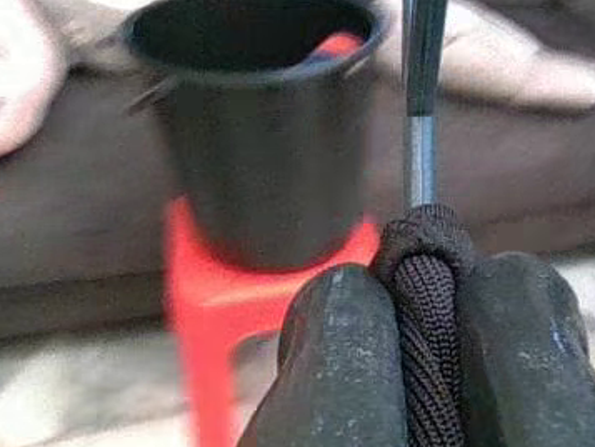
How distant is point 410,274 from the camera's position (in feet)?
0.293

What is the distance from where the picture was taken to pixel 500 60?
3.306 feet

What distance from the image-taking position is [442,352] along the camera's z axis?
0.255 feet

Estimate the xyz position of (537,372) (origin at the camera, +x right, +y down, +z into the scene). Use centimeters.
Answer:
(2.4, 1.5, 6.4)

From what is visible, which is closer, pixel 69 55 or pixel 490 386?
pixel 490 386

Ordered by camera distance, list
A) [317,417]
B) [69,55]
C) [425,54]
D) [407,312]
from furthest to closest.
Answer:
1. [69,55]
2. [425,54]
3. [407,312]
4. [317,417]

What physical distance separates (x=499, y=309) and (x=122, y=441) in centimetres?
109.7

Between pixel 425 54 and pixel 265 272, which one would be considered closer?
pixel 425 54

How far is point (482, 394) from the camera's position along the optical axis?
0.066 m

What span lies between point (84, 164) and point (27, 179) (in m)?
0.081

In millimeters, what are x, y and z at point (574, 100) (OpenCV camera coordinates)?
(444, -197, 1042)

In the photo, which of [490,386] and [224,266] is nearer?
[490,386]

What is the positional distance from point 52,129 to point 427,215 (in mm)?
1067

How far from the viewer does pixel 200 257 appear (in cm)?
86.5

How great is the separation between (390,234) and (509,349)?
0.033 m

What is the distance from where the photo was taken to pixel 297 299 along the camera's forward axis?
0.089 meters

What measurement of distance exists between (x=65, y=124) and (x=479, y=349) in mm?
1096

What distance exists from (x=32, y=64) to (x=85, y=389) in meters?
0.531

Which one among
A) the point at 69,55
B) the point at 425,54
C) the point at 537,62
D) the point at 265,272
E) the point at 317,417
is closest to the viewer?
the point at 317,417

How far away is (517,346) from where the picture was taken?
0.222 ft

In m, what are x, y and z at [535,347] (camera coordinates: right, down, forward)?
(0.025, 0.013, 0.067)

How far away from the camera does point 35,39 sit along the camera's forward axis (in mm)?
1081

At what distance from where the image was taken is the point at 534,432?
0.058 meters
